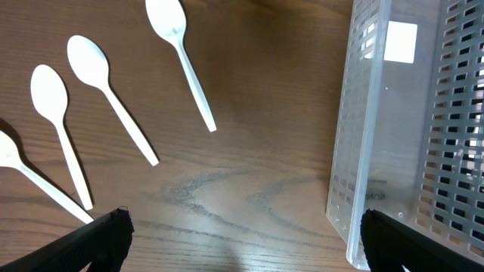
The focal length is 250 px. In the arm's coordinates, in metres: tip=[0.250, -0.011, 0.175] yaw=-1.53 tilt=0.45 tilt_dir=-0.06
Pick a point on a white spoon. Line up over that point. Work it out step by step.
White spoon: pixel (48, 89)
Spot straight below the gripper: (234, 163)
Gap right in the picture ≈ -0.208 m
Gap up in the picture ≈ 0.080 m
Picture right, in the arm's axes = (cos(yaw), sin(yaw)) = (cos(-1.53), sin(-1.53)) = (0.041, -0.999)
Picture up, in the arm's axes = (-sin(yaw), cos(yaw)) = (0.999, 0.041)
Move = gap right × picture right + gap up × picture up = -0.208 × (0.041, -0.999) + 0.080 × (0.999, 0.041) = (0.071, 0.211) m
Goal = tip + move = (0.250, -0.011) + (0.071, 0.211) = (0.321, 0.200) m
Length of the move = √(0.071² + 0.211²) = 0.223 m
Lined up to begin with (within 0.02 m)? 0.223 ≥ 0.02, so no
